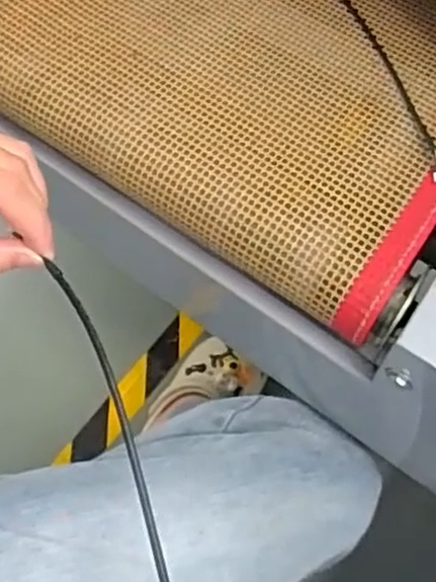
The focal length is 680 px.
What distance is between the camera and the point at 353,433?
1.742 ft

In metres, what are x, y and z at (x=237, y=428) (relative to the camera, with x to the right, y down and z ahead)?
(0.016, 0.100, 0.535)

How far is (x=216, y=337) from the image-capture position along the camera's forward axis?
0.959 m

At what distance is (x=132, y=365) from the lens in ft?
3.229

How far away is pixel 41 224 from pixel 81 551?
219mm

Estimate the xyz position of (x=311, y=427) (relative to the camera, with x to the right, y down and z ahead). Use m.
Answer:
(0.073, 0.102, 0.540)

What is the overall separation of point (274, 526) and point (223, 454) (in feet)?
0.191

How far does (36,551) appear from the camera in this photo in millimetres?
418

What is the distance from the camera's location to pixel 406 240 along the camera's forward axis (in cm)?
39.8

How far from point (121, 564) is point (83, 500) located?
1.71 inches

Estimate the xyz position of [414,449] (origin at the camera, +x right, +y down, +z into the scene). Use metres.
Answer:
(0.134, 0.106, 0.477)

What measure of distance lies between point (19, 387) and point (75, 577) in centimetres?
61.2

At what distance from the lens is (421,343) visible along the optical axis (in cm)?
36.2

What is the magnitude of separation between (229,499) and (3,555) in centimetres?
14.0

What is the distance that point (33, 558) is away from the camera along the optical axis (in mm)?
417

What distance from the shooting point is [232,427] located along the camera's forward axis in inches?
21.11

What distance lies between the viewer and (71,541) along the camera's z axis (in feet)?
1.410
